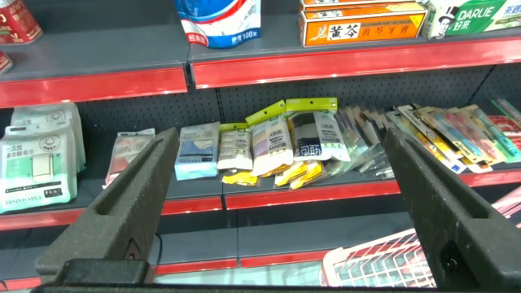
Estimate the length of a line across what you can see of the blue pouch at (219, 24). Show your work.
True size: about 12.2 cm
Edge pixels: (181, 24), (260, 24)
Size in the image = 260 - 181 = 79 px
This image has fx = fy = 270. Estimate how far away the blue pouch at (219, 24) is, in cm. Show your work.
Distance = focal length * true size / size in the image = 270 * 12.2 / 79 = 41.7 cm
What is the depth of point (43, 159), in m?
0.731
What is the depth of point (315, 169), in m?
0.681
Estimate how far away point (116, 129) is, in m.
0.888
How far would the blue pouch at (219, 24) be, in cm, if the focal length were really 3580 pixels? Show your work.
Distance = focal length * true size / size in the image = 3580 * 12.2 / 79 = 552.9 cm
